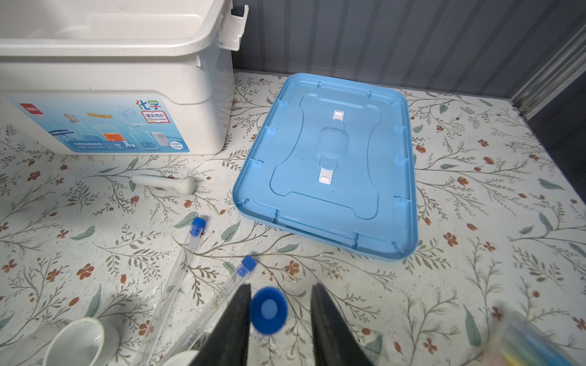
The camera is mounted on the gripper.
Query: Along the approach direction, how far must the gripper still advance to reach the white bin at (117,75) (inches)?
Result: 7.1 inches
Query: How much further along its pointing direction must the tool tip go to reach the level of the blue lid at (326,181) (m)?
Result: 0.209 metres
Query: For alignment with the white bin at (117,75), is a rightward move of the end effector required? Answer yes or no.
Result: no
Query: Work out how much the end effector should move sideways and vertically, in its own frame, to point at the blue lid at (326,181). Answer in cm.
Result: right by 6.9 centimetres, down by 5.3 centimetres
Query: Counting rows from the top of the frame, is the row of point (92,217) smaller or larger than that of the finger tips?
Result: smaller
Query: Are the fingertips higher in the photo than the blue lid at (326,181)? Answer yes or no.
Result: no
